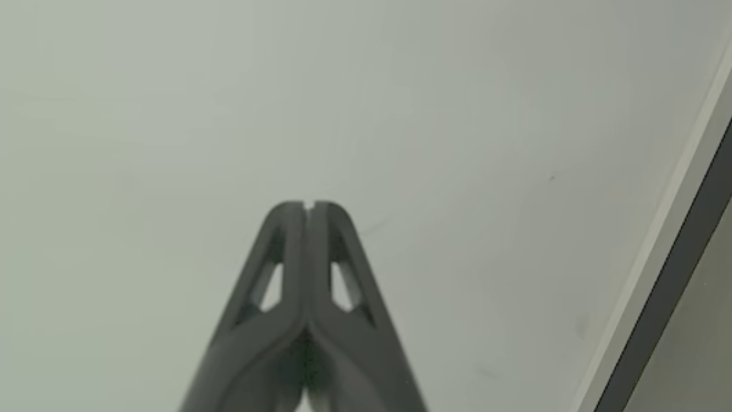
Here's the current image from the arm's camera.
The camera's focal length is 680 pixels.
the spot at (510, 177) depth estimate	27.0 inches
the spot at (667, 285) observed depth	31.0 inches
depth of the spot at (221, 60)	22.6 inches
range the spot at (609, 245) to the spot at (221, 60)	18.0 inches
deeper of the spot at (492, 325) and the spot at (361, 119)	the spot at (492, 325)
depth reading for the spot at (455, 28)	23.1 inches
